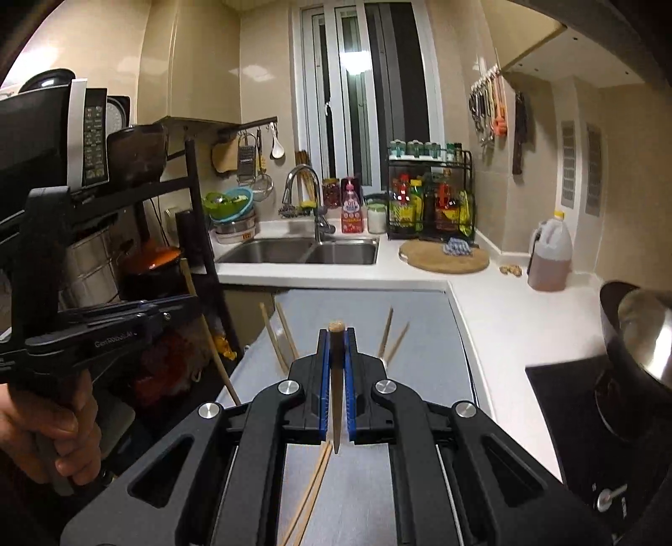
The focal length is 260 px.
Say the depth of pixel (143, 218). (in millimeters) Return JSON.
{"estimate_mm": 836}
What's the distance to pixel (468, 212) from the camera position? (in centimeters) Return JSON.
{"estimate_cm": 100.1}
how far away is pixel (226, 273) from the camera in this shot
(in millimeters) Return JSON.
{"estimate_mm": 902}
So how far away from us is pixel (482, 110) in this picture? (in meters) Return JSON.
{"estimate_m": 0.724}
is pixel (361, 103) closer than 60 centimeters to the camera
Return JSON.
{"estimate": false}
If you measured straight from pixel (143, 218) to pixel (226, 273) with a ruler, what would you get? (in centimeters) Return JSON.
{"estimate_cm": 46.4}
